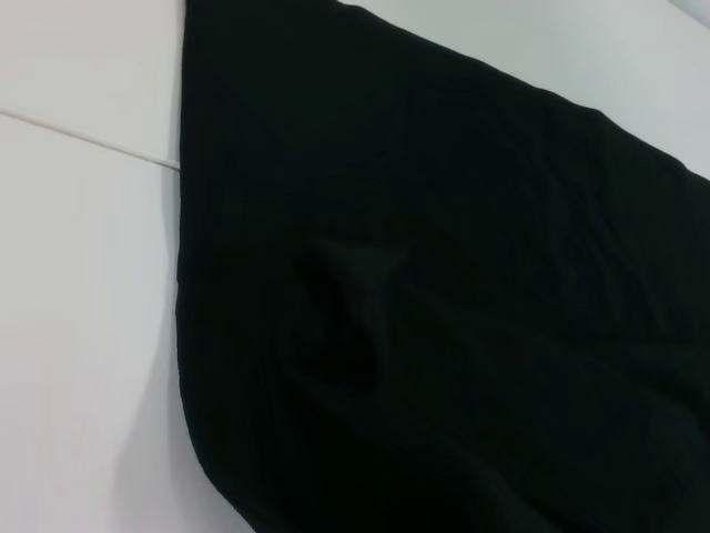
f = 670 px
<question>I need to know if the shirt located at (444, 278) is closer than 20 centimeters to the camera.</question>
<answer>no</answer>
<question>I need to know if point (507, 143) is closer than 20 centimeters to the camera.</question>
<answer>no</answer>
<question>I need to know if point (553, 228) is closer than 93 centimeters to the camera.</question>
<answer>yes</answer>
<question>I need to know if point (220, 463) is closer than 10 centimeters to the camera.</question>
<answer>no</answer>
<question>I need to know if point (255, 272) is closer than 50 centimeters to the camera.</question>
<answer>yes</answer>
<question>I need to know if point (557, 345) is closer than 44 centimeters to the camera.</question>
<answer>yes</answer>
